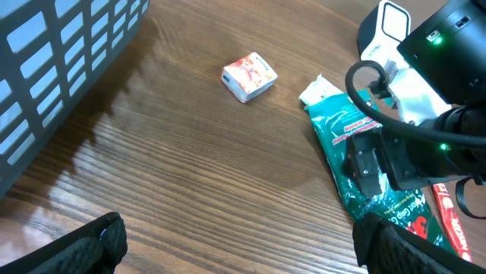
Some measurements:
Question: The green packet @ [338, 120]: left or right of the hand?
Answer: Right, judging by the image.

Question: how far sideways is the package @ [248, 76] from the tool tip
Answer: It comes to 0.007 m to the right.

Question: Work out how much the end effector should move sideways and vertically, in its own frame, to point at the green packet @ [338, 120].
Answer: It's 0.138 m to the right and 0.064 m down.

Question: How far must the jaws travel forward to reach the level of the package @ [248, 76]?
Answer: 0.283 m more.

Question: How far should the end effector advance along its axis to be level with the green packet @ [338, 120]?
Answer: It's 0.263 m.

